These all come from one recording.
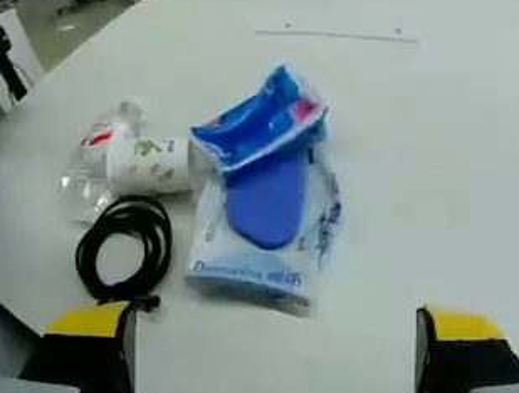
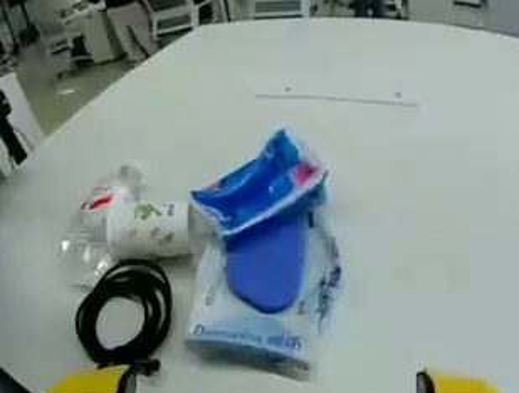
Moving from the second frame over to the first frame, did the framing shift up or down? Down.
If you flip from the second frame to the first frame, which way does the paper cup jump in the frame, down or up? Up.
